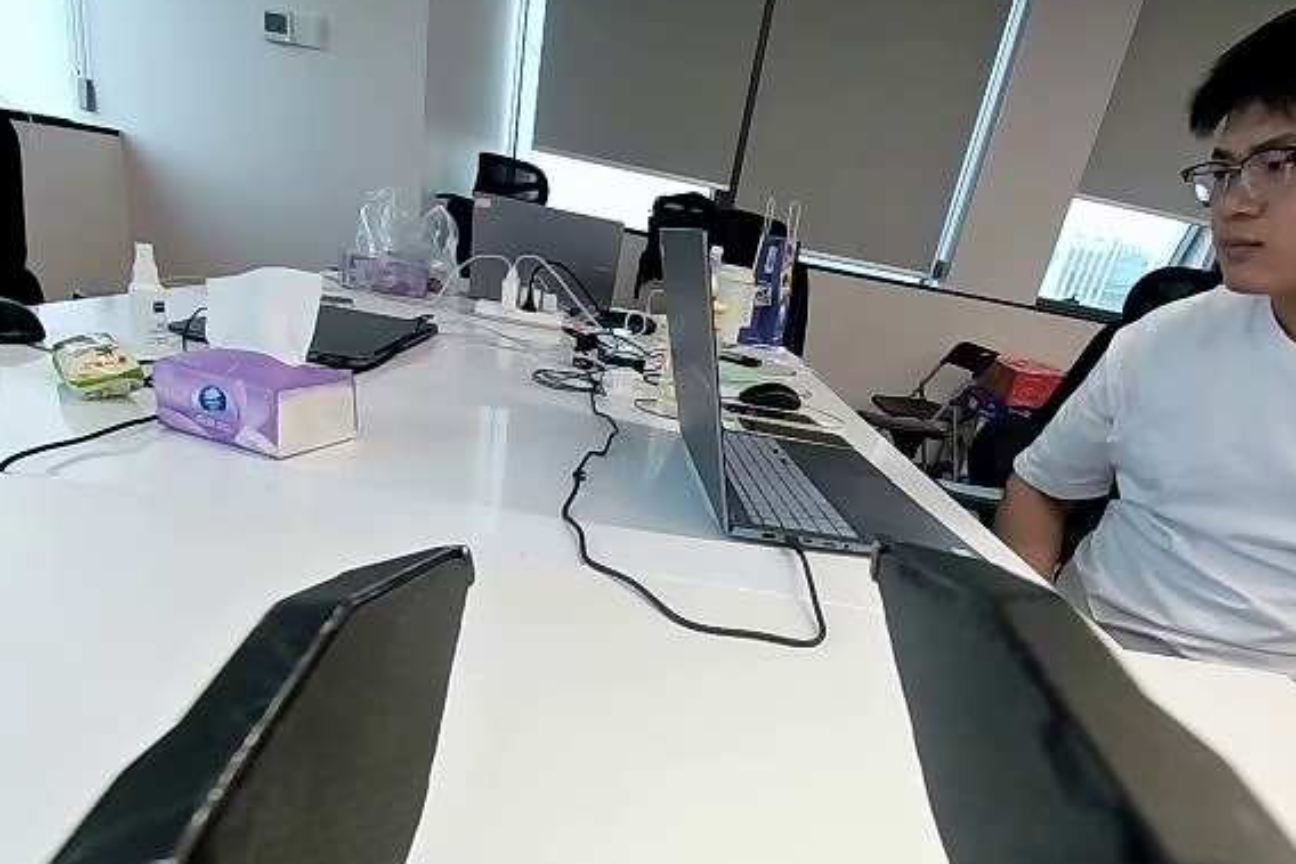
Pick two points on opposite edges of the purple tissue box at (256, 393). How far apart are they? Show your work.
True size ~ 7.9 cm
Opposite edges: (245, 448), (264, 356)
Size in the image = sqrt((264 - 245)**2 + (448 - 356)**2) = 94 px
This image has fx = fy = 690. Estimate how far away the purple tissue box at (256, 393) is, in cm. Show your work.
Depth = focal length * true size / size in the image = 690 * 7.9 / 94 = 58.0 cm
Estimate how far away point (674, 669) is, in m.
0.416
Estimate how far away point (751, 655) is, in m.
0.445
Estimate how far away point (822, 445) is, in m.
1.017
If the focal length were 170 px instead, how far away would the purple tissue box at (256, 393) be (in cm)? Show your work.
Depth = focal length * true size / size in the image = 170 * 7.9 / 94 = 14.3 cm
